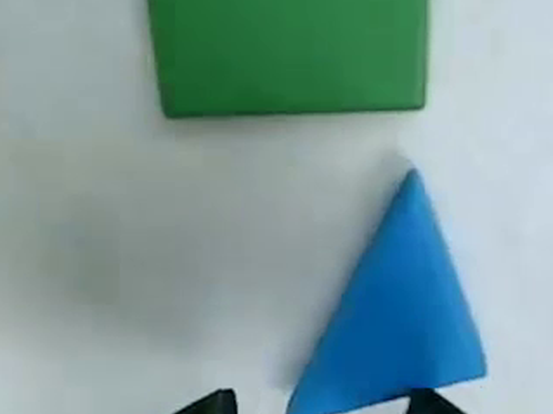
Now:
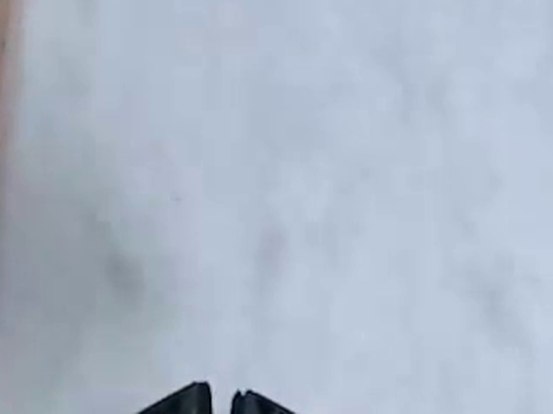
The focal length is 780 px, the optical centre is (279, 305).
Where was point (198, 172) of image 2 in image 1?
out of view
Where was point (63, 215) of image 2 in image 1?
out of view
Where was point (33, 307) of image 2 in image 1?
out of view
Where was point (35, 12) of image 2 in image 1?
out of view
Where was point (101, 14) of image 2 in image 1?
out of view
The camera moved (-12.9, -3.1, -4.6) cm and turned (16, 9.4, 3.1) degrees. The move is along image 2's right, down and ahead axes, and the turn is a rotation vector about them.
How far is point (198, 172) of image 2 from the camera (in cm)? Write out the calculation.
Same point in image 1: out of view, so can't triangulate
Estimated depth ≈ 14.4 cm
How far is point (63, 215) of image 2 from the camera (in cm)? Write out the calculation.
Same point in image 1: out of view, so can't triangulate
Estimated depth ≈ 14.6 cm
